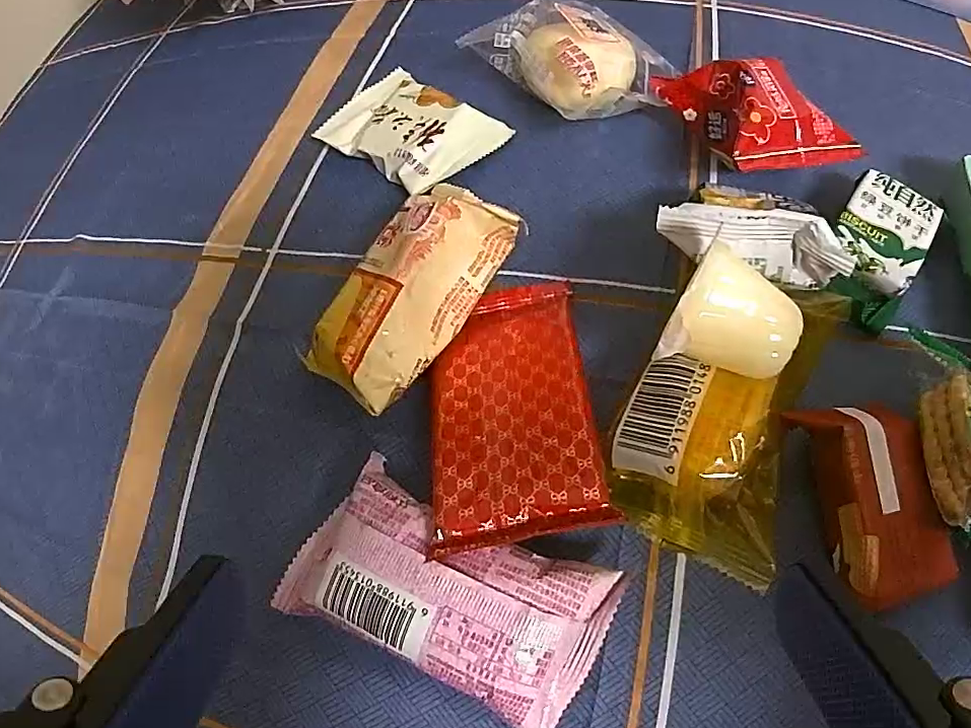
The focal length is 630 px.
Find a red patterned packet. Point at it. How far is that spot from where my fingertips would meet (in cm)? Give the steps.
Where the fingertips would meet: at (506, 544), depth ≈ 13.1 cm
Red patterned packet: at (518, 466), depth ≈ 20.1 cm
Ahead = object depth - fingertip depth = 20.1 - 13.1 = 7.0 cm
Right of the fingertips ≈ 0.4 cm
Down from the fingertips ≈ -0.7 cm
Total distance = √(ahead² + right² + down²) = √(7.0² + 0.4² + (-0.7)²) = 7.0 cm
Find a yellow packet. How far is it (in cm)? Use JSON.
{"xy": [699, 430], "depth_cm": 18.5}
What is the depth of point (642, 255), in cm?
25.9
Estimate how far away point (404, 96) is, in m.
0.298
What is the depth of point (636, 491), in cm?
19.6
